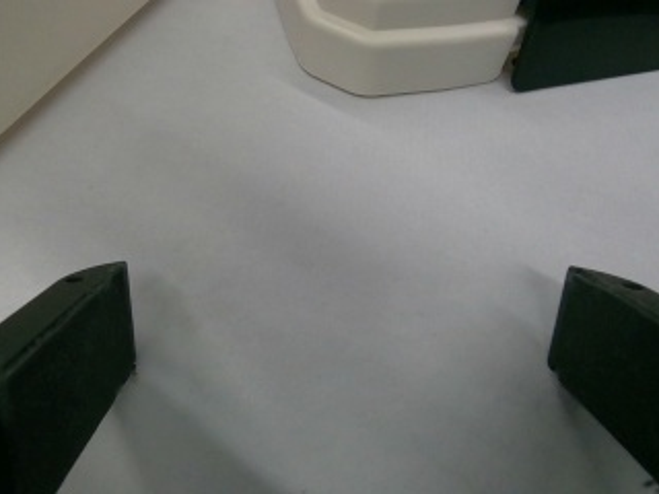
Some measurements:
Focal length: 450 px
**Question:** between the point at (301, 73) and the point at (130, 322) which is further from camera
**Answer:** The point at (301, 73) is further.

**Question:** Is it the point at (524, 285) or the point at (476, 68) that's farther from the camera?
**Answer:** It's the point at (476, 68).

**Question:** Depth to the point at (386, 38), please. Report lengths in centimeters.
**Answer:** The depth is 12.1cm.

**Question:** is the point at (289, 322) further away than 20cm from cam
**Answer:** no

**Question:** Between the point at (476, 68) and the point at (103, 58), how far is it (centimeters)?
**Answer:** Around 11.5cm, point to point.

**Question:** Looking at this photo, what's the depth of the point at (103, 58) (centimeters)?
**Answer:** That's 13.7cm.

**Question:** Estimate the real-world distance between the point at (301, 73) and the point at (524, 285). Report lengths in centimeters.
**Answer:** 8.8cm

